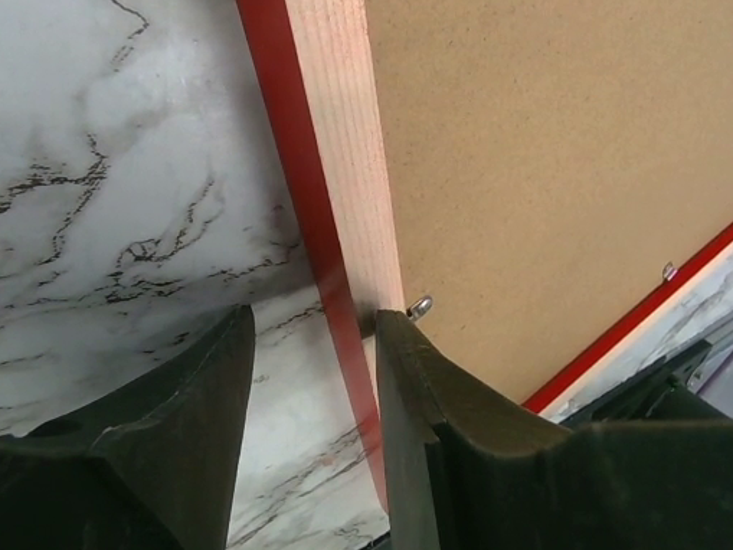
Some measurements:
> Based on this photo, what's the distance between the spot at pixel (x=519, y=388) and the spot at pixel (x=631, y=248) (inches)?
3.4in
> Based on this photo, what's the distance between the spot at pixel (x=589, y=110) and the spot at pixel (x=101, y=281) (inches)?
6.2in
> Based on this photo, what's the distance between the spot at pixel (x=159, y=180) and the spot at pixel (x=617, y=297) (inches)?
10.1in
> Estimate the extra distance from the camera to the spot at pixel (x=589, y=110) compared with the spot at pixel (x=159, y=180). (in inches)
2.9in
